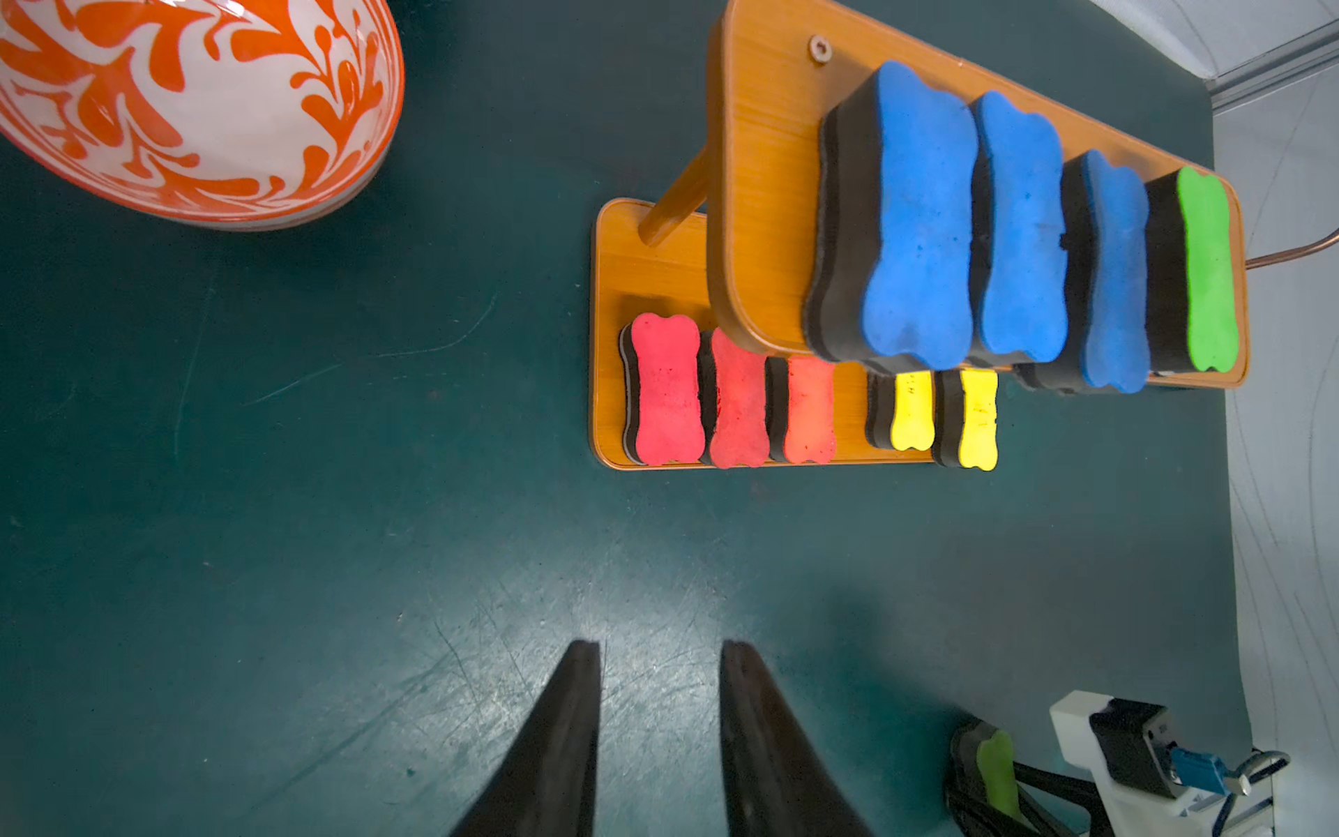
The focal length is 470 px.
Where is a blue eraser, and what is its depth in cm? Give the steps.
Position in the image: (1020, 303)
Opposite edges: (1020, 111), (1020, 361)
Apparent size = 361 - 111 = 250 px
True size: about 6.8 cm
Distance from the camera = focal length * true size / apparent size = 470 * 6.8 / 250 = 12.8 cm
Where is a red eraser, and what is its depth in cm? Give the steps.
Position in the image: (657, 344)
Opposite edges: (626, 390), (698, 387)
Apparent size = sqrt((698 - 626)^2 + (390 - 387)^2) = 72 px
True size: about 3.6 cm
Distance from the camera = focal length * true size / apparent size = 470 * 3.6 / 72 = 23.5 cm
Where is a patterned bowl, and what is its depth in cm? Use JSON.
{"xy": [220, 114], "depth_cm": 18.1}
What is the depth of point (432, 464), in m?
0.216
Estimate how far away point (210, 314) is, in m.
0.188
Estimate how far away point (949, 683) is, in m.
0.336
